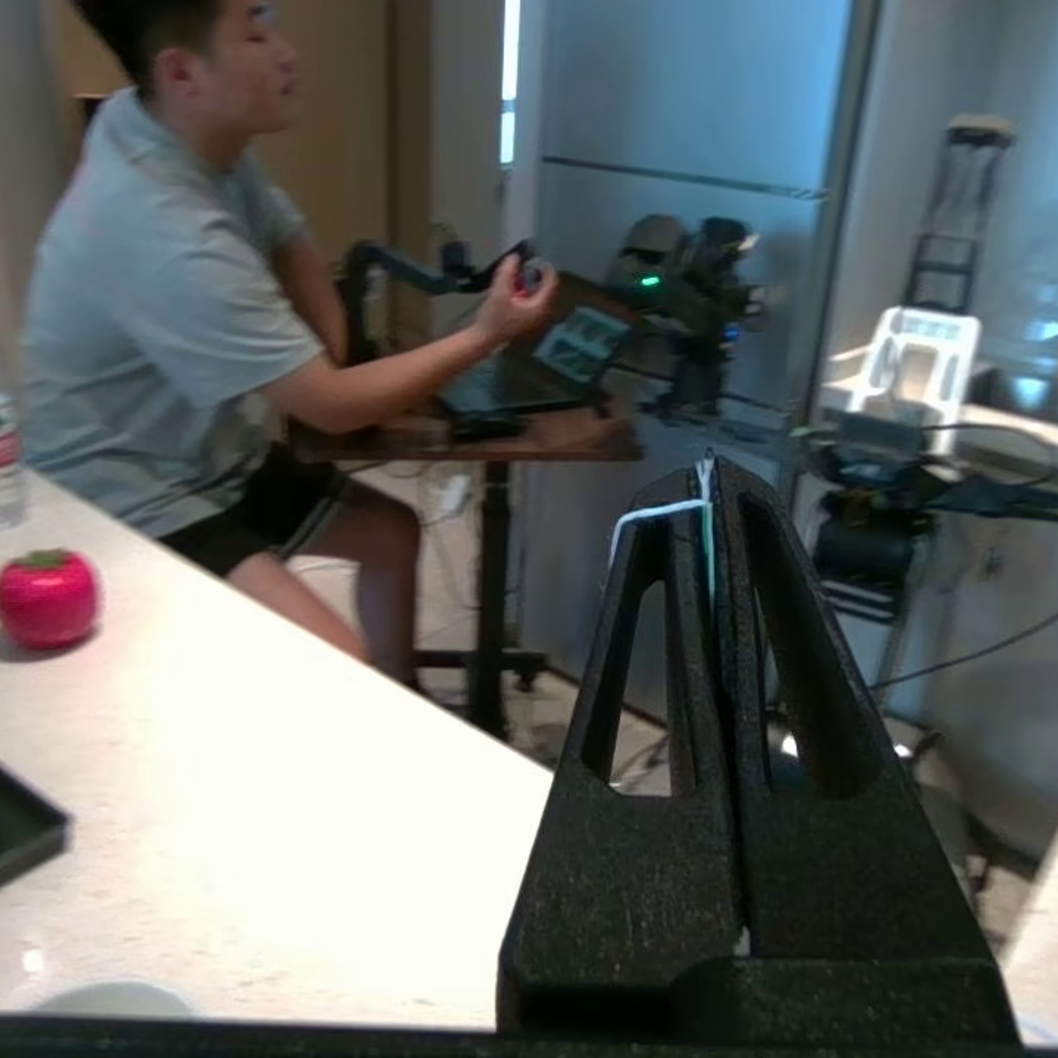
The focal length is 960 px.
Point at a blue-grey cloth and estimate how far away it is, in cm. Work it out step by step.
Pixel: (160, 332)
Edge pixels: (37, 256), (267, 383)
Apparent span = sqrt((267 - 37)**2 + (383 - 256)**2) = 263 px
Real span ~ 33.5 cm
Distance from the camera = focal length * real span / apparent span = 960 * 33.5 / 263 = 122.3 cm
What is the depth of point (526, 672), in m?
2.038
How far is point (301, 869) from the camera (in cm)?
55.9
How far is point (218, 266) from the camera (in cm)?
118.5
